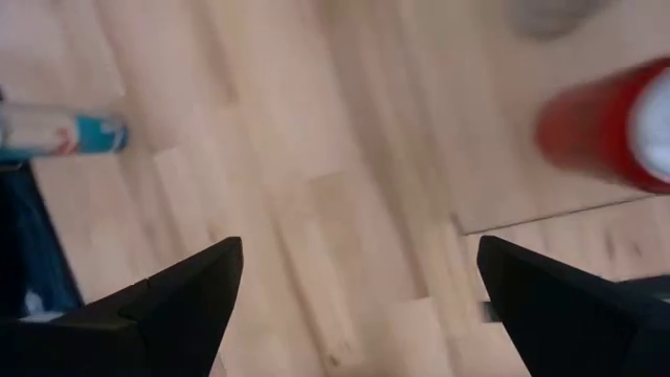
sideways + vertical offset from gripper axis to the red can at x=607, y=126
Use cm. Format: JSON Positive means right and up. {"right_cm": 11.9, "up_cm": 2.8}
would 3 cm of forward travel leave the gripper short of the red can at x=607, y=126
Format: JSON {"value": true}
